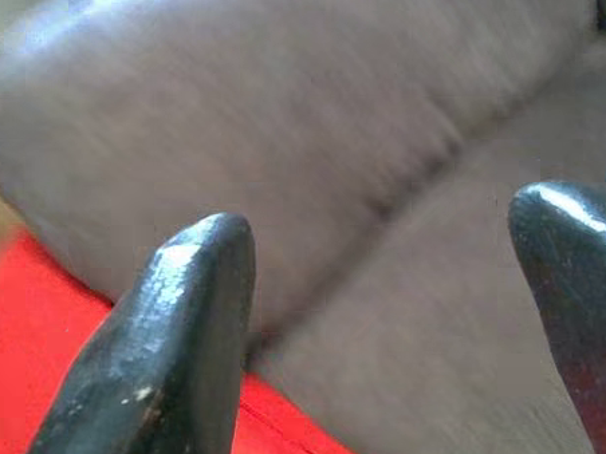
Operator: How far is the surface at (16,362) from me, looking through this camera (mm)?
Robot: The scene depth at the surface at (16,362) is 334 mm.
Operator: Please estimate how far the surface at (35,272) lies from the surface at (244,117). Answer in mm.
Robot: From the surface at (35,272) to the surface at (244,117) it is 178 mm.
Operator: What distance is there between the surface at (199,83) and the surface at (318,314) (mm)?
Robot: A string stretched from the surface at (199,83) to the surface at (318,314) would measure 161 mm.
Operator: What's the camera's distance to the surface at (318,314) (mm)?
Robot: The depth of the surface at (318,314) is 352 mm.
Operator: How far does the surface at (199,83) lie from the point of view of this shot (mm)?
Robot: The estimated depth of the surface at (199,83) from the camera is 326 mm.
Operator: The surface at (56,324) — depth (mm)?
Robot: The estimated depth of the surface at (56,324) from the camera is 331 mm.
Operator: Report the point-to-point distance between the surface at (56,324) and the surface at (61,32). Answer in mm.
Robot: Between the surface at (56,324) and the surface at (61,32), the distance is 183 mm.
Operator: Estimate how far from the lens the surface at (61,32) is. Answer in mm.
Robot: The surface at (61,32) is at a depth of 347 mm.
